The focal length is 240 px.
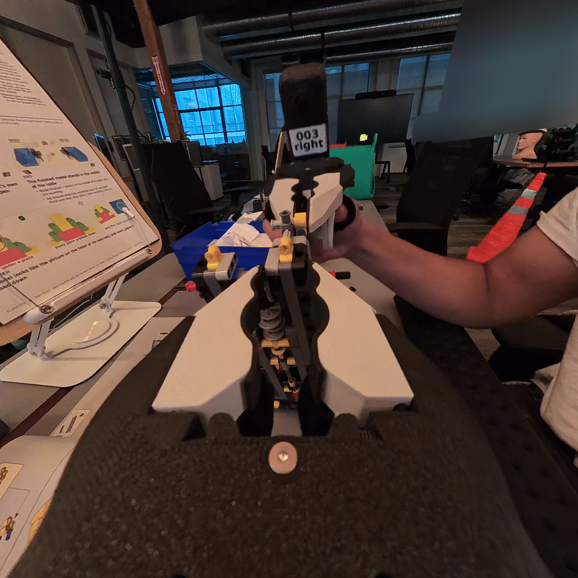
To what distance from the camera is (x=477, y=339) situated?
133.8 centimetres

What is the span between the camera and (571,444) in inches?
10.57

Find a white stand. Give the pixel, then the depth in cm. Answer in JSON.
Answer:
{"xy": [66, 356], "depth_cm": 41.7}

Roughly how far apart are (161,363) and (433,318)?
0.447 meters

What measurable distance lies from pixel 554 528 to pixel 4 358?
5.102 ft

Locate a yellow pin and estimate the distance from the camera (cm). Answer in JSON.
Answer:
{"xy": [215, 259], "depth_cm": 15.5}

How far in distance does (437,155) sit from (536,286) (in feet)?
3.811

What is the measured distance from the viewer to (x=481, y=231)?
9.370 ft

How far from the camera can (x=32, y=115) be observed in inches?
14.58

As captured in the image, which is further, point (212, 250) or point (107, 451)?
point (212, 250)

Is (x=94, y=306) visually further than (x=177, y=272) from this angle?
No

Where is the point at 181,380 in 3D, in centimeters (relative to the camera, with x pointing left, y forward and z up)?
(3.1, 6.9, -2.6)

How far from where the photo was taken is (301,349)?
178mm

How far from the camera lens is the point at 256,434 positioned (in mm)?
251

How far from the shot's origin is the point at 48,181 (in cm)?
36.1

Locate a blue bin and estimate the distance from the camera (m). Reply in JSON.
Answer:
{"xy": [194, 250], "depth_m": 0.579}

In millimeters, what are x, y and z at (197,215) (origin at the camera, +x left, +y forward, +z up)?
(471, 1245, 376)

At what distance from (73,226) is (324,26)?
6.018 metres

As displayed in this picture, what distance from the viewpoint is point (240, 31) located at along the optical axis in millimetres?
4261

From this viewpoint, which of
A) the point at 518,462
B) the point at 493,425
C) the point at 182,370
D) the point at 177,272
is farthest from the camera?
the point at 177,272
